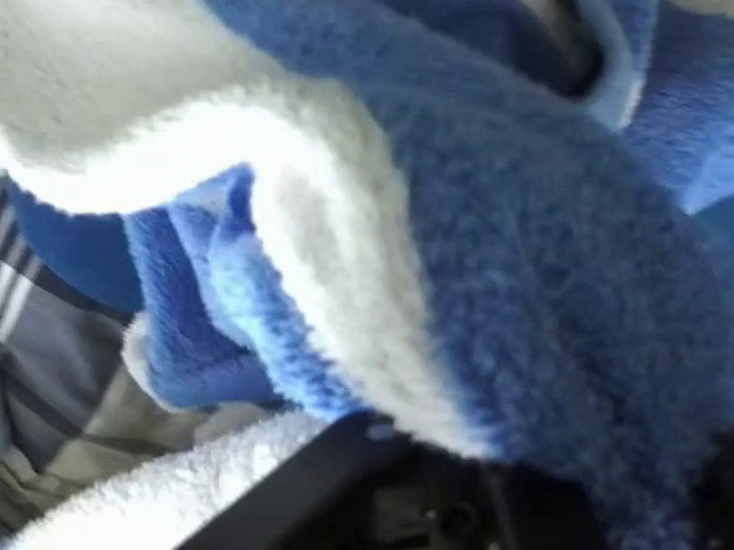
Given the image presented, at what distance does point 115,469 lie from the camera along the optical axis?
0.494 m

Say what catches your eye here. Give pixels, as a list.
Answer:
- towel (524, 234)

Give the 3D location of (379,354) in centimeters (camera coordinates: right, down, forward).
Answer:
(0.2, 1.1, 11.5)

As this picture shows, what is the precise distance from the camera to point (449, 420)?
11.1 centimetres

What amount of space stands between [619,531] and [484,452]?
0.019 meters

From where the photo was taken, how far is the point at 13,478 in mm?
490

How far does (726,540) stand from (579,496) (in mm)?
17

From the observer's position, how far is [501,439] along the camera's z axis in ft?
0.353

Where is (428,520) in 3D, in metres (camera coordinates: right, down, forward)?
(0.009, 0.035, 0.119)

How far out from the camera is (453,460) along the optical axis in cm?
12.2

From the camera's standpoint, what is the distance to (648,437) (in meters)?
0.114

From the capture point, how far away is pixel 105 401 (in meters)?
0.469

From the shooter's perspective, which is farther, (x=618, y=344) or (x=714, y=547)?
(x=618, y=344)

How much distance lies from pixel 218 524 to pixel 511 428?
3.8 cm

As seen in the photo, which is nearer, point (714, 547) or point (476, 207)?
point (714, 547)

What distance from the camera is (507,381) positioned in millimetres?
109
